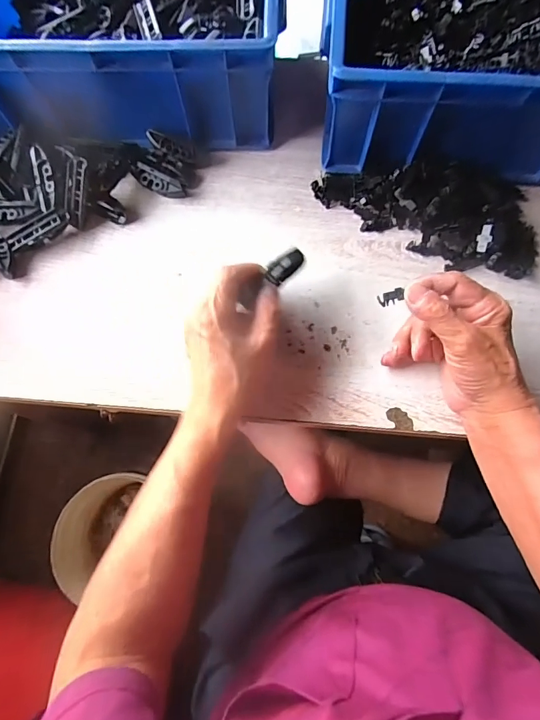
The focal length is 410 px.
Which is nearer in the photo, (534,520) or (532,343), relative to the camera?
(534,520)

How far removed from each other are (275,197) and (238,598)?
1.506 feet

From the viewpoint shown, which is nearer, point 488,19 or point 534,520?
point 534,520

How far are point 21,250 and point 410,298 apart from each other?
39.9cm

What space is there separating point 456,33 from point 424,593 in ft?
1.84

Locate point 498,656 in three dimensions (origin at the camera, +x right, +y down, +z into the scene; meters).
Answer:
(0.169, 0.220, 0.307)

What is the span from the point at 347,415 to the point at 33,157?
420 mm

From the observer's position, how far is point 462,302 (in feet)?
1.12

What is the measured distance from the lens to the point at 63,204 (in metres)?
0.44

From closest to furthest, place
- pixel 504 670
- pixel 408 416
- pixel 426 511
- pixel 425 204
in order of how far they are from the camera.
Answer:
pixel 504 670 < pixel 408 416 < pixel 425 204 < pixel 426 511

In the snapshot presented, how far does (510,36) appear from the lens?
1.357 feet

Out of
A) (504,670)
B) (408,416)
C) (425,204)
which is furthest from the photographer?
(425,204)

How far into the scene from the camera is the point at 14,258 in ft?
1.45

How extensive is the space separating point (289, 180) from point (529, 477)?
37.9 cm

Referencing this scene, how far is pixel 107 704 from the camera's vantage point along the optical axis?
269 mm

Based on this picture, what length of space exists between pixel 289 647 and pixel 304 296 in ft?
1.06

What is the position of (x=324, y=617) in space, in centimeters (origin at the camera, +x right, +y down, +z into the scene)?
(5.0, 23.8, 38.2)

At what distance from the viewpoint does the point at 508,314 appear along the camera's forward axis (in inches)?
13.20

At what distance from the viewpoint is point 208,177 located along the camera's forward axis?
0.48 m

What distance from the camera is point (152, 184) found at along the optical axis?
0.46 m

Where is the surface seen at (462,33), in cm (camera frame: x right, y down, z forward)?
(20.1, -34.1, 43.2)

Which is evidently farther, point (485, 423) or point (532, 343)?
point (532, 343)

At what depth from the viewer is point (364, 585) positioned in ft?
1.34
